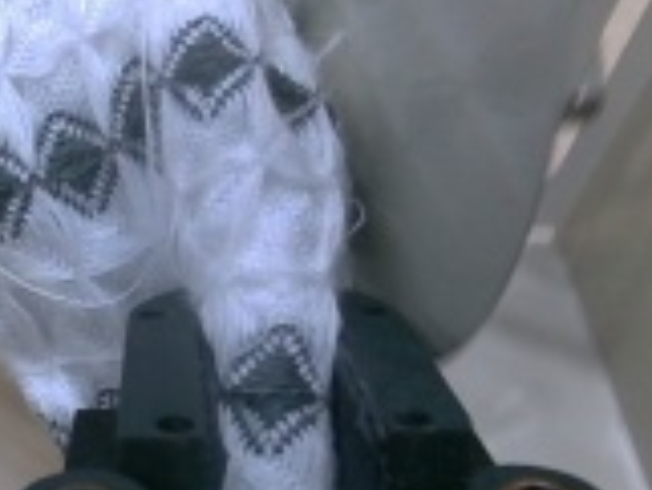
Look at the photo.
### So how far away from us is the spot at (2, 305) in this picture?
4.2 in, roughly.

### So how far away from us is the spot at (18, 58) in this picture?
4.1 in, roughly.

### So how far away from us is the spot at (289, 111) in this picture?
4.2 in, roughly.

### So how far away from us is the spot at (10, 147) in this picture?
4.1 in, roughly.

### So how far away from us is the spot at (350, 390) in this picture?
3.4 in, roughly.

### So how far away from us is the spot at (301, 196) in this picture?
4.1 in, roughly.

